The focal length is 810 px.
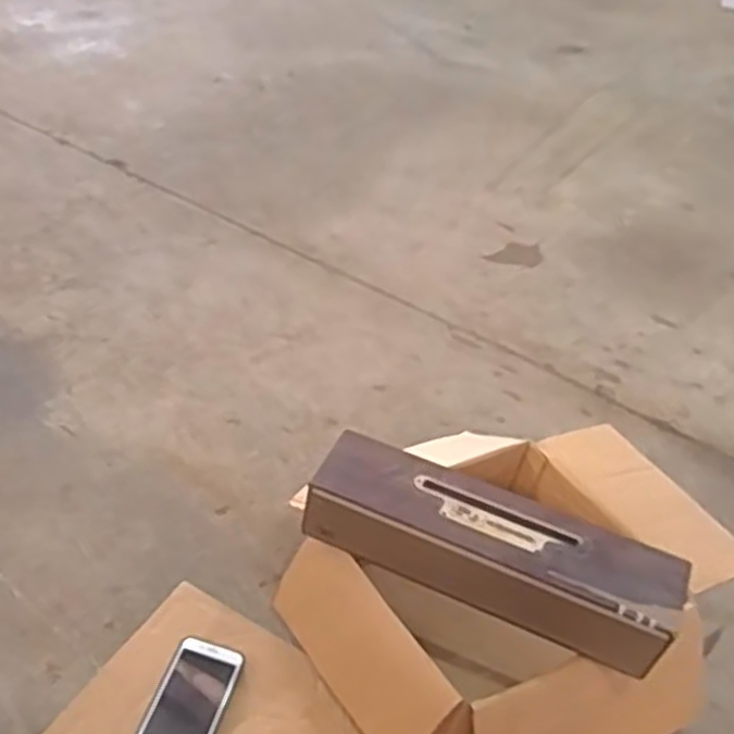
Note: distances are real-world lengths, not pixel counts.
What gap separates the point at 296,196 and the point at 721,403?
917 mm

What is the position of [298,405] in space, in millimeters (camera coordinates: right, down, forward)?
(-108, 61, 1276)

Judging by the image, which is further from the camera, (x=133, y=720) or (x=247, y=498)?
(x=247, y=498)

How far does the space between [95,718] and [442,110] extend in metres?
1.874

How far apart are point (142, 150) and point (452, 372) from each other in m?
0.969

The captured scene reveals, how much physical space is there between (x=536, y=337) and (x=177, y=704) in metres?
0.956

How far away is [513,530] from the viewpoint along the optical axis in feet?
2.809

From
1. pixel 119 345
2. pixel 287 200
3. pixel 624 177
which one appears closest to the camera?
pixel 119 345

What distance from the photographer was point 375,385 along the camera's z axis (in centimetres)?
134.5

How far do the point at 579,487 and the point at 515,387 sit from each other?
0.373 metres

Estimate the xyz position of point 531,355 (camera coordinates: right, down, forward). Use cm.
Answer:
(27.9, -1.4, 149.9)

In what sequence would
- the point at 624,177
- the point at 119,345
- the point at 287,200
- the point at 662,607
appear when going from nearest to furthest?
the point at 662,607 → the point at 119,345 → the point at 287,200 → the point at 624,177

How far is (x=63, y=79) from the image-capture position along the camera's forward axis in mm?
2168

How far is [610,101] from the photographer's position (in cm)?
257.6

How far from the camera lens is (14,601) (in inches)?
36.07

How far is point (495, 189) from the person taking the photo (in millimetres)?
1964

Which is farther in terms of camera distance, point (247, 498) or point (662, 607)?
point (247, 498)

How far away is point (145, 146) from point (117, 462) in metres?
1.051

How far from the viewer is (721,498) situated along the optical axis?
51.06 inches

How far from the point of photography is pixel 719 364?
5.156ft

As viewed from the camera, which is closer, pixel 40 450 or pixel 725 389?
pixel 40 450

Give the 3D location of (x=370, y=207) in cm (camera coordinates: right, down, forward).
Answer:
(-0.1, -33.4, 181.8)

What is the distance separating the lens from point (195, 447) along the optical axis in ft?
3.852
